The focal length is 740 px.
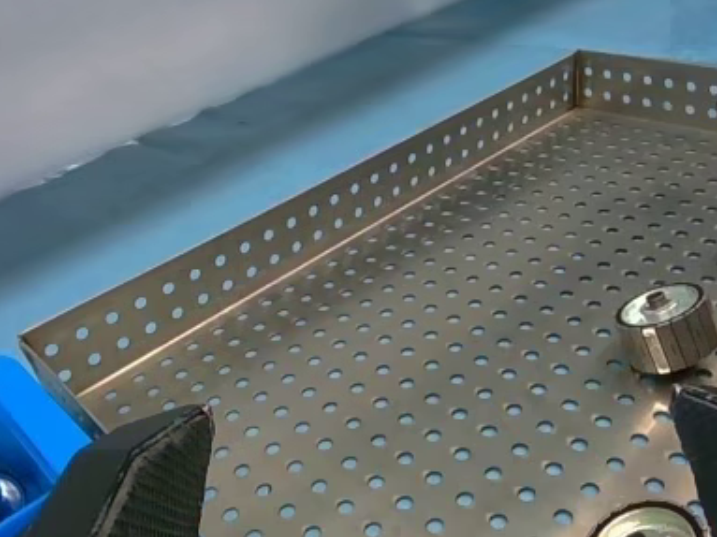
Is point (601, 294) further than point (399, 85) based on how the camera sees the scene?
No

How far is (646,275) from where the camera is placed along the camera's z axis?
341 mm

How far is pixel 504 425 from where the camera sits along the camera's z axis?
0.278m

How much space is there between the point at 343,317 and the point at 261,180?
8.28 inches

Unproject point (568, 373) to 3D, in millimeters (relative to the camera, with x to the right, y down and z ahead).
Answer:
(85, 43, 296)

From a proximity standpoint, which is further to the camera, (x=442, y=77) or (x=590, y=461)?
(x=442, y=77)

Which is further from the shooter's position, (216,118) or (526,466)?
(216,118)

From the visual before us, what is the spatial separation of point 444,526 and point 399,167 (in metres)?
0.237

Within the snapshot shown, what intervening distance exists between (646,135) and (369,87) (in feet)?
0.885

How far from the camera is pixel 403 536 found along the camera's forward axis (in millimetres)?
244

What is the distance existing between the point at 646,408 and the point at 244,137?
419mm

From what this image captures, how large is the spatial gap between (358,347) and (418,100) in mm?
332

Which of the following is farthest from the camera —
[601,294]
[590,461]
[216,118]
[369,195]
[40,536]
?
[216,118]

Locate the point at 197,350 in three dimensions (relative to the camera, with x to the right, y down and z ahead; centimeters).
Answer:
(-7.7, 4.0, 35.4)

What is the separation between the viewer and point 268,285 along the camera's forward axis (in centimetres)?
39.2

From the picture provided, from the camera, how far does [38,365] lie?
0.315m

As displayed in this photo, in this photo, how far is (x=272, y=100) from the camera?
66.5cm

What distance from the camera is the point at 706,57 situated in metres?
0.606

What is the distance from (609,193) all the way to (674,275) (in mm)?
88

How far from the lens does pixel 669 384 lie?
28.2 centimetres

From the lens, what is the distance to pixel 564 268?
35.8 centimetres

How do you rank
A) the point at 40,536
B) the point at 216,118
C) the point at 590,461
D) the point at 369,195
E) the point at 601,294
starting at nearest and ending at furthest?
the point at 40,536, the point at 590,461, the point at 601,294, the point at 369,195, the point at 216,118

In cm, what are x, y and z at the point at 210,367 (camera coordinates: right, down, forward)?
(-6.8, 4.6, 34.2)
